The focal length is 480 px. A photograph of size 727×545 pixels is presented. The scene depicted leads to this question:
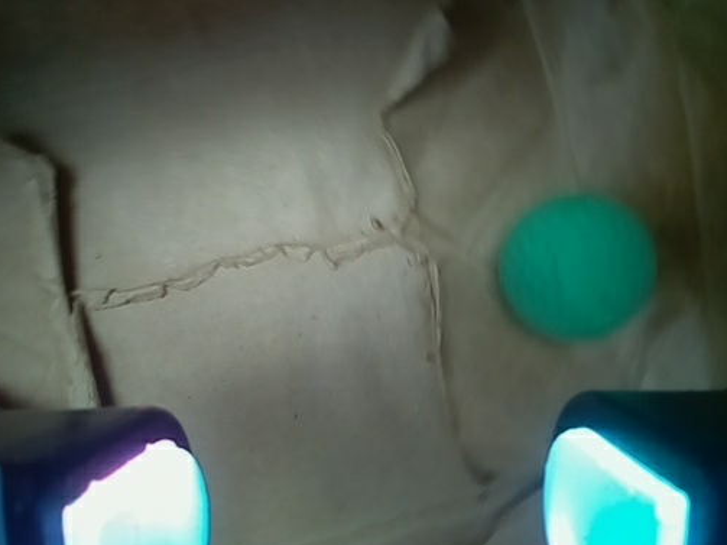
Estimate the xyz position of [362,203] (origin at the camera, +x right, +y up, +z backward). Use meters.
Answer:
(0.000, 0.021, -0.144)

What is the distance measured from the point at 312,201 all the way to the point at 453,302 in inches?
2.04

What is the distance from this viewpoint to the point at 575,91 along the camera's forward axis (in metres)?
0.136

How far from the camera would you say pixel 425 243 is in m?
0.144

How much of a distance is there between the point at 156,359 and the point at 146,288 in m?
0.021

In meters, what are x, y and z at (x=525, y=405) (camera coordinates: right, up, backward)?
(0.049, -0.040, -0.143)

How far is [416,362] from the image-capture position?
0.146m

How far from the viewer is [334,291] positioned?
0.145 m

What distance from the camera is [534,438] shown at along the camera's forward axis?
0.144 m

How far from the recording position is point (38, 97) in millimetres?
134

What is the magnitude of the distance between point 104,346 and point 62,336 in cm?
1.2

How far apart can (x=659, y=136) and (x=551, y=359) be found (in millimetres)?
69

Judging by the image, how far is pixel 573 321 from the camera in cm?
11.9

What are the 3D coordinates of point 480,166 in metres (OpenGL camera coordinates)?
(0.035, 0.032, -0.143)

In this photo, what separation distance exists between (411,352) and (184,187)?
0.277ft

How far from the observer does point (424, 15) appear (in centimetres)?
13.9

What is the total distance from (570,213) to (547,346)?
0.046 meters

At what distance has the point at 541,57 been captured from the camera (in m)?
0.138
